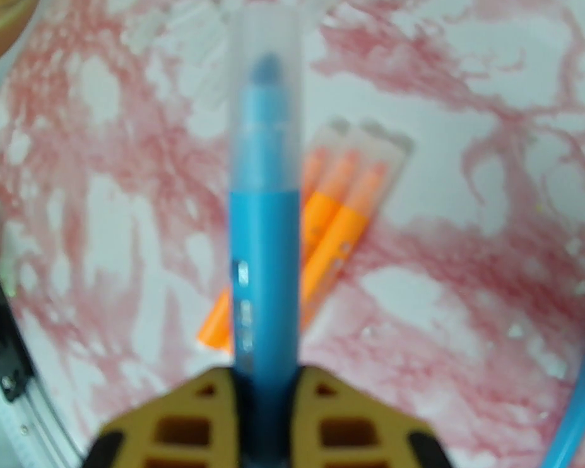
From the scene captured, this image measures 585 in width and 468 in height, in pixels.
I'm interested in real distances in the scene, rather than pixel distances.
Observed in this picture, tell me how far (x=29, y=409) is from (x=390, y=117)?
381 millimetres

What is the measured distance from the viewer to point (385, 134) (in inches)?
7.83

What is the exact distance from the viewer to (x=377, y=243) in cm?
19.5

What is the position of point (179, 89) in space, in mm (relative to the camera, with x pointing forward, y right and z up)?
(260, -74, 94)

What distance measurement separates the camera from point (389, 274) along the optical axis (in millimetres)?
191

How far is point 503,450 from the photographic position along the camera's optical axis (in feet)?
0.512

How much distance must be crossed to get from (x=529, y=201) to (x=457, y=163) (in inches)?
1.53

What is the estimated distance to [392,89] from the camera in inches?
7.85

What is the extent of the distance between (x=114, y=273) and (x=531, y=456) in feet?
0.889

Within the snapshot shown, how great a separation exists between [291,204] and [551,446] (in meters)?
0.171

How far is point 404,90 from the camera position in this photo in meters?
0.196

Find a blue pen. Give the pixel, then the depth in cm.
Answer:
(263, 234), 7.8 cm

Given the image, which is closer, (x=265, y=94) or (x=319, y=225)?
(x=265, y=94)

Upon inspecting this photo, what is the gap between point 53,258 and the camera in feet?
0.981

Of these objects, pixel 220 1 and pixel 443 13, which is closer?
pixel 443 13

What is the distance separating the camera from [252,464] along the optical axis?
8.8cm

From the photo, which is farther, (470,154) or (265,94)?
(470,154)

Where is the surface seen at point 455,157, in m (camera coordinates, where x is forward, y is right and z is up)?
(0.183, 0.076, 0.034)
